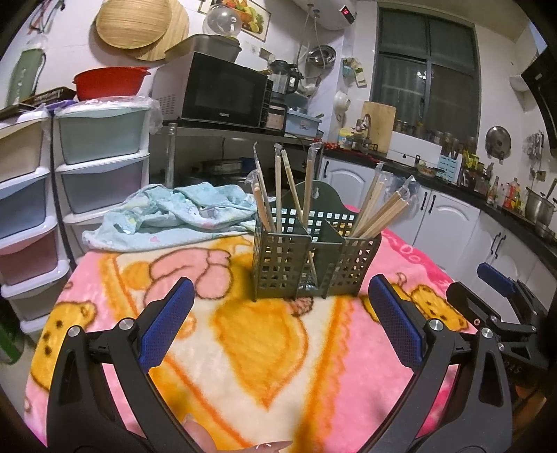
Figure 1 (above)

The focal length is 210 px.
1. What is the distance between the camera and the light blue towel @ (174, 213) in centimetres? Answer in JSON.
{"result_cm": 42}
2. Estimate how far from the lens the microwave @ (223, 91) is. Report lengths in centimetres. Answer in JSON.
{"result_cm": 69}
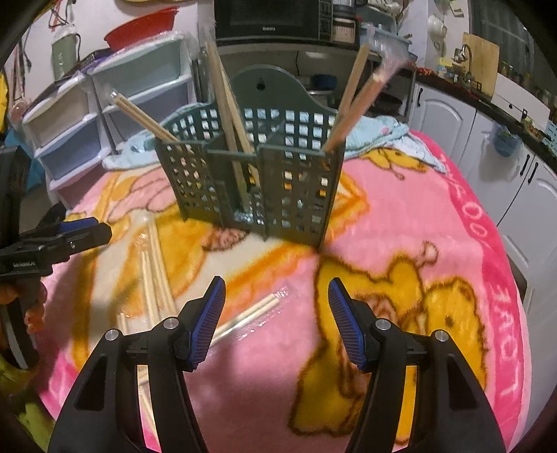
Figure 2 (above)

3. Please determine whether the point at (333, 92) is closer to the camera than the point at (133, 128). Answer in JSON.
{"result": false}
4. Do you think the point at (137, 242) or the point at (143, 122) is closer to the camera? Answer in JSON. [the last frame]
{"result": "point at (143, 122)"}
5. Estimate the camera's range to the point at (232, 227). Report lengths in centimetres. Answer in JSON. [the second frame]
{"result_cm": 24}
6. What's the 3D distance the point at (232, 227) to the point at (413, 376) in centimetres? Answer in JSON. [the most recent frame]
{"result_cm": 24}
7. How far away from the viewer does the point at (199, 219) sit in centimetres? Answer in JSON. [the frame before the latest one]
{"result_cm": 46}
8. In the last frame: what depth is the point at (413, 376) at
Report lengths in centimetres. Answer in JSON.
{"result_cm": 12}
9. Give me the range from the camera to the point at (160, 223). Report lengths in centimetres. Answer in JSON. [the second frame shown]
{"result_cm": 25}
